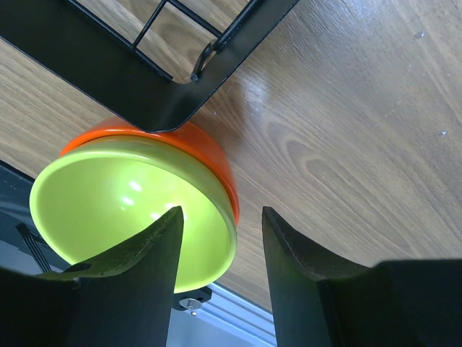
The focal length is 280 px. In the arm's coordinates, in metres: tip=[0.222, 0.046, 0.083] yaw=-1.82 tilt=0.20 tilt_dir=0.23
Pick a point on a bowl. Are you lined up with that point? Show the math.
Bowl: at (106, 189)
Spot straight below the gripper: (223, 202)
Offset right in the picture ≈ -0.079 m
Offset up in the picture ≈ -0.013 m, after correcting for the viewing angle (in raw pixels, the point is above the landing spot)
Picture right, in the arm's axes = (cos(yaw), sin(yaw)) = (cos(-1.82), sin(-1.82)) = (-0.247, -0.969)
Picture up, in the arm's axes = (-sin(yaw), cos(yaw)) = (0.969, -0.247)
Move = offset right × picture right + offset up × picture up = -0.079 × (-0.247, -0.969) + (-0.013) × (0.969, -0.247) = (0.007, 0.080) m
Goal = tip + move = (0.222, 0.046) + (0.007, 0.080) = (0.229, 0.126) m
Length of the move = √(0.007² + 0.080²) = 0.080 m
Lined up (within 0.02 m)? 0.080 ≥ 0.02, so no
